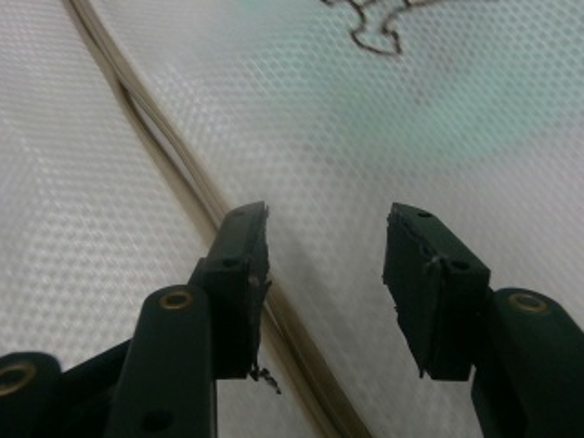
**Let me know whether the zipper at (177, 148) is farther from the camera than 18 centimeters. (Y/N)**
N.

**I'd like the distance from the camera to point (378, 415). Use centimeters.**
Estimated at 11.9 centimeters.

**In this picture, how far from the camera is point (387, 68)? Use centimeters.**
15.2 centimeters, roughly.

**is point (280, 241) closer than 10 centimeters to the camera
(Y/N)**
N.

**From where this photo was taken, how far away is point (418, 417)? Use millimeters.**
The depth is 113 millimeters.

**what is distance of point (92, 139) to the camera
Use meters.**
Roughly 0.152 meters from the viewpoint.

